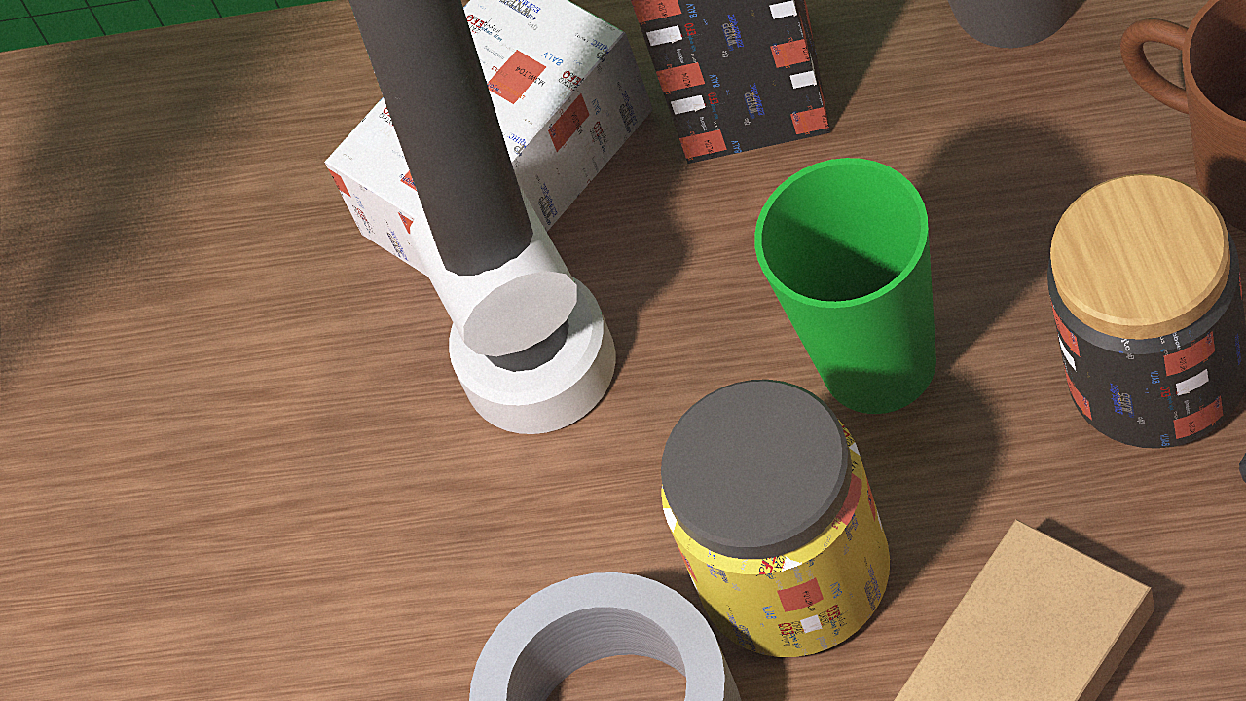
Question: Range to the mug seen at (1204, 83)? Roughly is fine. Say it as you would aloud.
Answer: one hundred fifty-six centimetres

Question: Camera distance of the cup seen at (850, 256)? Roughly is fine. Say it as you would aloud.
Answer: one hundred fifty-four centimetres

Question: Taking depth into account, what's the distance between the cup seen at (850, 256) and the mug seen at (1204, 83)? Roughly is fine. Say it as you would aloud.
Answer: seventeen centimetres

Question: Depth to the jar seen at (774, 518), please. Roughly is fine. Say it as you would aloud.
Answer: one hundred forty-two centimetres

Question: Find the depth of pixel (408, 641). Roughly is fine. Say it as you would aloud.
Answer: one hundred fifty-five centimetres

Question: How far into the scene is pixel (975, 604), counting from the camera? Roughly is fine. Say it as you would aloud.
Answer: one hundred forty-eight centimetres

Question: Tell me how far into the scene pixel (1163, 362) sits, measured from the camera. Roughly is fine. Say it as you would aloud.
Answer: one hundred forty-five centimetres

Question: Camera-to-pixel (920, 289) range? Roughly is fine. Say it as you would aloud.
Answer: one hundred forty-eight centimetres

